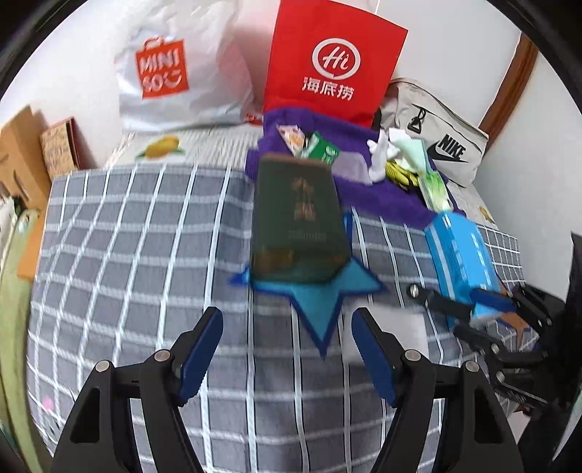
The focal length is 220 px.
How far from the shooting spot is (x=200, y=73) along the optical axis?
224mm

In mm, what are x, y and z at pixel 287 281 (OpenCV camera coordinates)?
(0, 27, 214)

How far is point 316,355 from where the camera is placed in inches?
7.15

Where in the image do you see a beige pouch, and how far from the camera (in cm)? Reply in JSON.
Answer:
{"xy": [437, 146], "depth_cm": 37.1}

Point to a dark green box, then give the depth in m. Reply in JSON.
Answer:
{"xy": [297, 222], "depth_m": 0.177}

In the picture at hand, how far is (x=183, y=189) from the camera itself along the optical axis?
0.237 metres

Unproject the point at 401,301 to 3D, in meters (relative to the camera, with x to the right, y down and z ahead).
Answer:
(0.131, 0.056, 0.228)

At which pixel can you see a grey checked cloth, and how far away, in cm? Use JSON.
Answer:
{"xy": [146, 255], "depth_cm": 19.8}

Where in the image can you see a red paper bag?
(335,62)

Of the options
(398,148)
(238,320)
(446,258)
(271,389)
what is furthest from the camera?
(398,148)

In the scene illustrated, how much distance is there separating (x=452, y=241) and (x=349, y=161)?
204 millimetres

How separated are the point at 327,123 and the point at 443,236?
290 mm

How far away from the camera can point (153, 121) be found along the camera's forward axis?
289mm

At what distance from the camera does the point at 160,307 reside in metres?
0.176

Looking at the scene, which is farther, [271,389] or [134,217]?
[134,217]

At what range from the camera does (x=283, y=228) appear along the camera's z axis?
172 mm

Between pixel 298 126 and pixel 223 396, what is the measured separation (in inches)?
15.62

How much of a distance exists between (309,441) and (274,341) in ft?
0.323

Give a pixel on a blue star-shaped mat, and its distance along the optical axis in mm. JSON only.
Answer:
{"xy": [320, 295], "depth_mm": 215}

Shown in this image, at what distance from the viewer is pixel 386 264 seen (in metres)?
0.250

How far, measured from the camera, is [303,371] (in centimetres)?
17.2

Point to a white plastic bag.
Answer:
(175, 73)

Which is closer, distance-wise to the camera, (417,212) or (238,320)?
(238,320)
